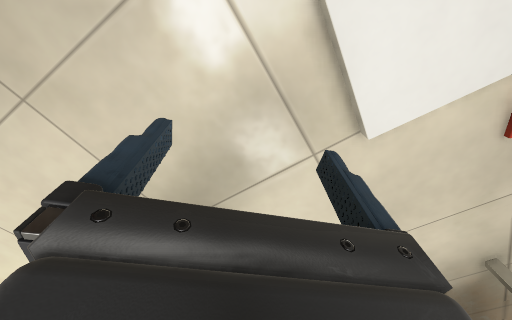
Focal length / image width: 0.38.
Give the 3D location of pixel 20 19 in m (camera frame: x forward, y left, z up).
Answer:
(0.325, 0.372, 0.222)

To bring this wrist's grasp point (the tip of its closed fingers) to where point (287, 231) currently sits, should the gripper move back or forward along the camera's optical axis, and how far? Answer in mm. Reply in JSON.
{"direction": "back", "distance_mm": 89}

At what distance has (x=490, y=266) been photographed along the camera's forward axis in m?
0.73

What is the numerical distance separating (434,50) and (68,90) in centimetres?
64.6

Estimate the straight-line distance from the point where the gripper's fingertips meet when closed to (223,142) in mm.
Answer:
310

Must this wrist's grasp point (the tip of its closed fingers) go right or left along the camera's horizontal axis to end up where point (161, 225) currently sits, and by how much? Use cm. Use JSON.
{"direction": "left", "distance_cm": 2.1}

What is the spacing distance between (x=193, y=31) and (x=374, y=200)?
1.210ft

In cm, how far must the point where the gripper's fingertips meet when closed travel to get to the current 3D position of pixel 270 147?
31.5

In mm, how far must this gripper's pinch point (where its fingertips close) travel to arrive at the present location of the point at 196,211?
95

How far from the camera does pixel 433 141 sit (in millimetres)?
469

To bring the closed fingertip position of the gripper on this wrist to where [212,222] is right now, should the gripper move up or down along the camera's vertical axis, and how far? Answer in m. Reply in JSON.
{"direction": "down", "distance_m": 0.028}

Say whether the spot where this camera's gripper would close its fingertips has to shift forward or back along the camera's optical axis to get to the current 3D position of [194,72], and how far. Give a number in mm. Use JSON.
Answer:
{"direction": "forward", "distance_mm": 223}

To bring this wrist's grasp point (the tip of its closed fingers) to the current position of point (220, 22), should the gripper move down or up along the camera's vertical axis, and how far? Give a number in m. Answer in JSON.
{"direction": "up", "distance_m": 0.215}

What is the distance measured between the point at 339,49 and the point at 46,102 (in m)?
0.55

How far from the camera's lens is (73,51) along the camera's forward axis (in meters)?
0.35

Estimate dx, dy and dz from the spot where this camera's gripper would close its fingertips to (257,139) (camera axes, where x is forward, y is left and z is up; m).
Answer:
(0.300, -0.007, 0.036)

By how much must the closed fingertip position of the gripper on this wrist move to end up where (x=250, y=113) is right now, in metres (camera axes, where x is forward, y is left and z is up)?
(0.268, 0.007, 0.085)

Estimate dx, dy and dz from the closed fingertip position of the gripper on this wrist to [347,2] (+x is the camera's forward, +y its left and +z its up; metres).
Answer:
(0.146, -0.137, 0.219)

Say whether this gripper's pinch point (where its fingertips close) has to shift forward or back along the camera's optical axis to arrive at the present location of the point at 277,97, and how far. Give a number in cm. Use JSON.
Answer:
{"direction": "forward", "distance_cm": 25.2}

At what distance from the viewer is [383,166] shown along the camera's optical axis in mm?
503
